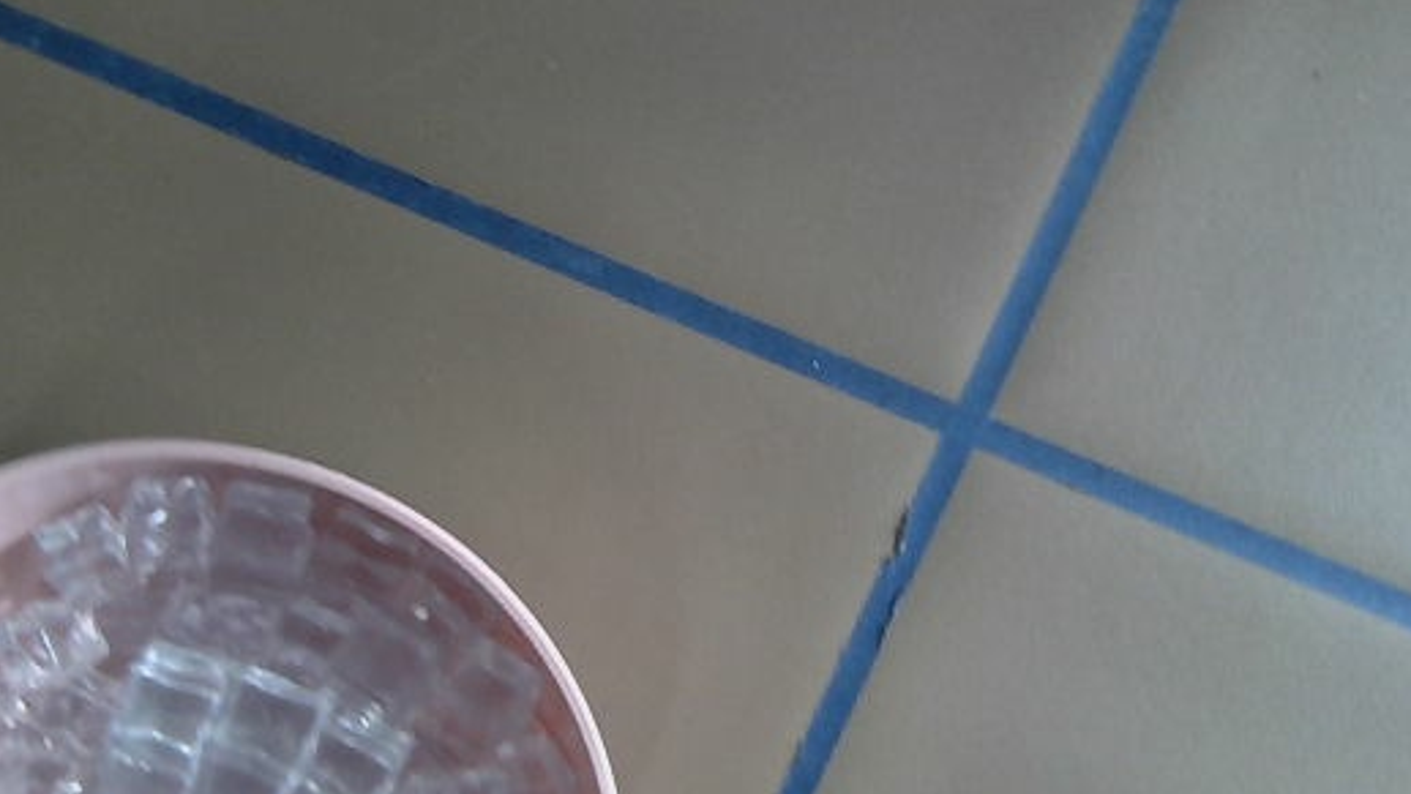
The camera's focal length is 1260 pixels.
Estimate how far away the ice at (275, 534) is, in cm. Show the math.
Actual size ≈ 2.3 cm
Endpoints: (217, 530), (312, 538)
Size in the image = √((312 - 217)² + (538 - 530)²) = 95 px
Distance from the camera = focal length · actual size / size in the image = 1260 · 2.3 / 95 = 30.5 cm
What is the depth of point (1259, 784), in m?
0.382
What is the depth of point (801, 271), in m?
0.366
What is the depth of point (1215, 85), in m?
0.364
